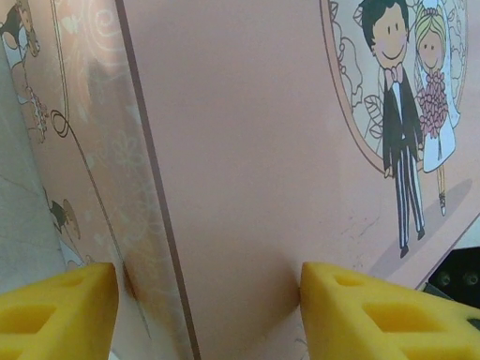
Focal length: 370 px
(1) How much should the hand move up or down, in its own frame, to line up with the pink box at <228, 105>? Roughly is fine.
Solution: Up by 4 cm.
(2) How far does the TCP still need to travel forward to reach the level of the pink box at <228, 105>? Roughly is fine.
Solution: 1 cm.
